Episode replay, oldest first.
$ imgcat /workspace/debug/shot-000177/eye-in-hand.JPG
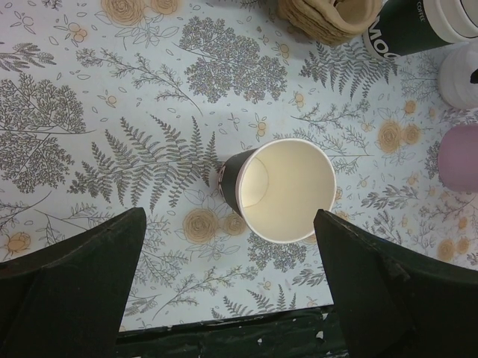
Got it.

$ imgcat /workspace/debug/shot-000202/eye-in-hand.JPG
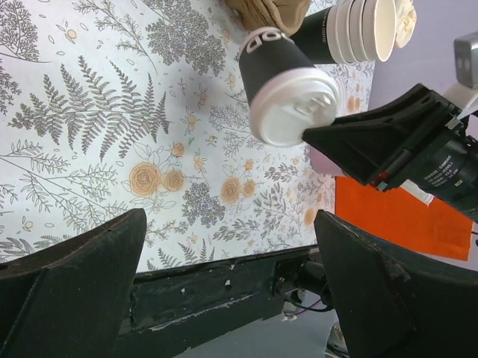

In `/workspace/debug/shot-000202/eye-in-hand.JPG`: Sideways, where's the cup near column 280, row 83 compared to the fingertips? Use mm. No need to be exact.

41 to the right

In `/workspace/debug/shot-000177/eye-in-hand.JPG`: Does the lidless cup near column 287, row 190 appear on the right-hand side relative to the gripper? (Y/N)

Y

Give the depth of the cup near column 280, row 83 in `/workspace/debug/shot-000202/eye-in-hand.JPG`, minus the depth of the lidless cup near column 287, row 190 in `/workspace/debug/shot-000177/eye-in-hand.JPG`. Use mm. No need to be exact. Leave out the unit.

-61

